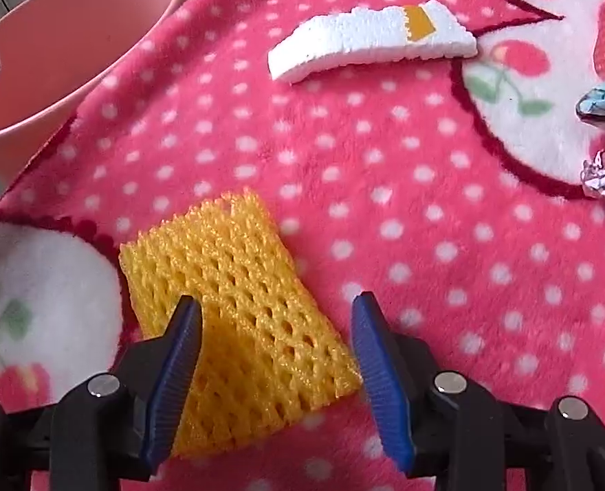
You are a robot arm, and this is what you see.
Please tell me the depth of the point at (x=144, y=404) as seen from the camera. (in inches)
Close to 3.0 inches.
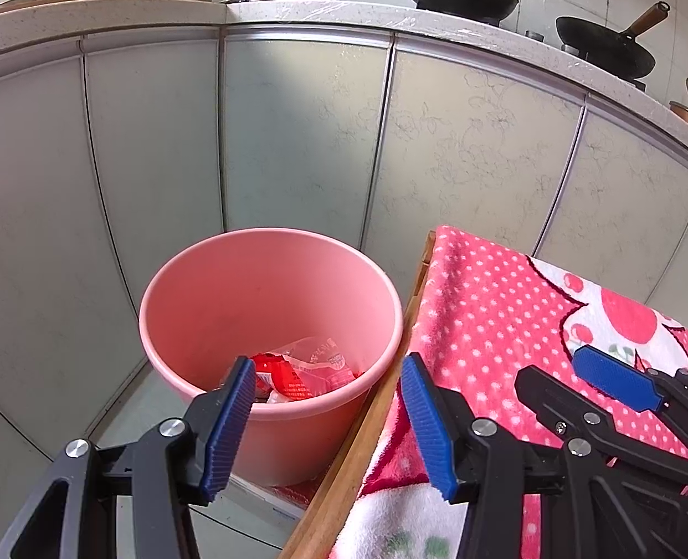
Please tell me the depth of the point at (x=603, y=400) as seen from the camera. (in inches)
Close to 9.1 inches.
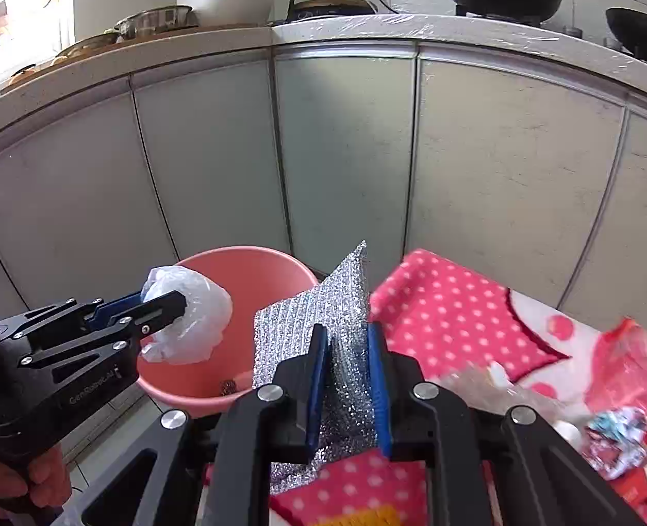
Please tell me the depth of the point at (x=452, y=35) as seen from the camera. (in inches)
Close to 16.1 inches.
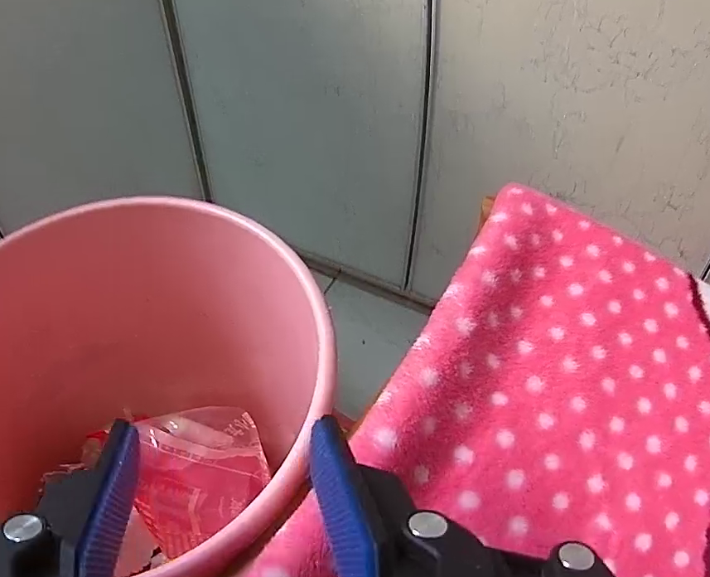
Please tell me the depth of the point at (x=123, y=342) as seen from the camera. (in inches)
Close to 13.0 inches.
